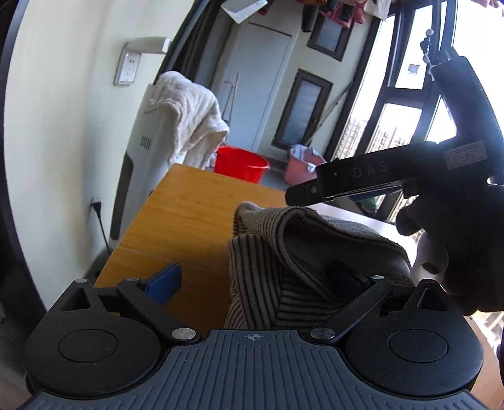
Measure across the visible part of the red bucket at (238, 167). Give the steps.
Physical size ≈ 29.2 cm
Opposite edges: (216, 157), (266, 171)
Size in pixels = √((266 - 216)² + (171 - 157)²) = 52 px
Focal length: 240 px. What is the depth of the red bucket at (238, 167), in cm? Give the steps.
Distance from the camera = focal length · physical size / size in pixels = 240 · 29.2 / 52 = 134.8 cm
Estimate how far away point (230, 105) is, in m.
2.316
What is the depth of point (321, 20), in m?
1.959
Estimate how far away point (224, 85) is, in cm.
226.2
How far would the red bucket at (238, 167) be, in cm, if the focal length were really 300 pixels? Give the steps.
Distance from the camera = focal length · physical size / size in pixels = 300 · 29.2 / 52 = 168.5 cm
